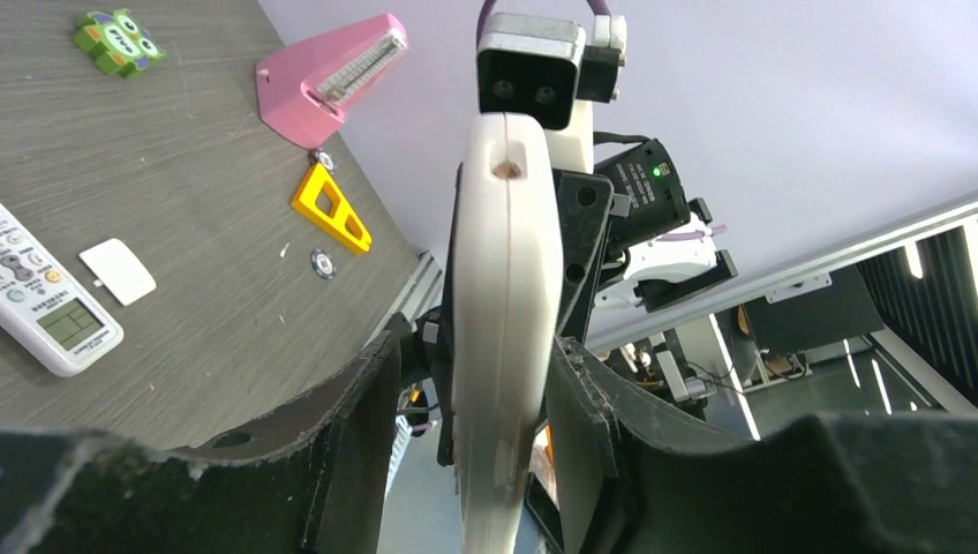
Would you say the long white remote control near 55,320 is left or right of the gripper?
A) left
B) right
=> A)
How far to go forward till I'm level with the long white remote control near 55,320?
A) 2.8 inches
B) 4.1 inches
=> B)
